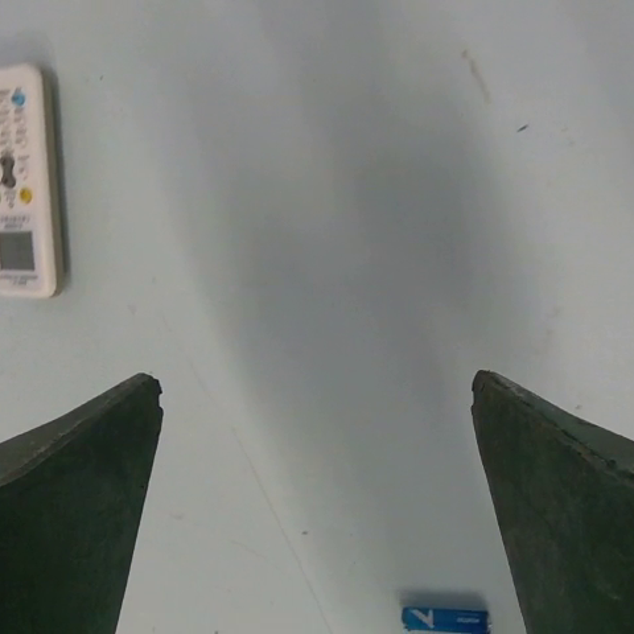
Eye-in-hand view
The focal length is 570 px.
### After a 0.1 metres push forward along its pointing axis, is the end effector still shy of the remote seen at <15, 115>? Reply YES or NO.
YES

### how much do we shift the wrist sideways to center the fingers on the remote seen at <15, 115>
0.171 metres left

